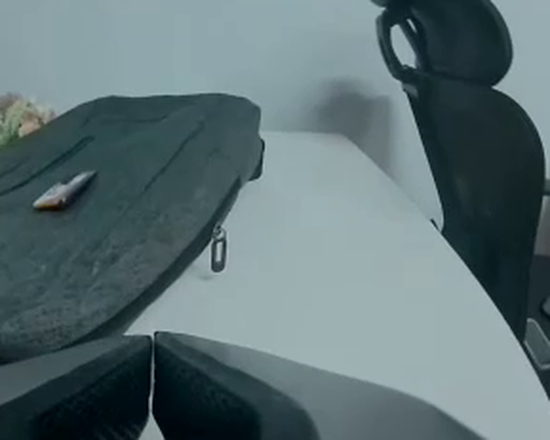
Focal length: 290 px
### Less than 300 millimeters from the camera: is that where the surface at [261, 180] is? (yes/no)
no

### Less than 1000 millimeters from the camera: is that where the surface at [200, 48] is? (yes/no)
yes

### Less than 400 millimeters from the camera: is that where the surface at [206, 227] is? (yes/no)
yes

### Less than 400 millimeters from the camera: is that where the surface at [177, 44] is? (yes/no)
no

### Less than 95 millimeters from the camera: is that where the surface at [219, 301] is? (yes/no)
no

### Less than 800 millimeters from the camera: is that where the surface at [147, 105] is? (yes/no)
yes

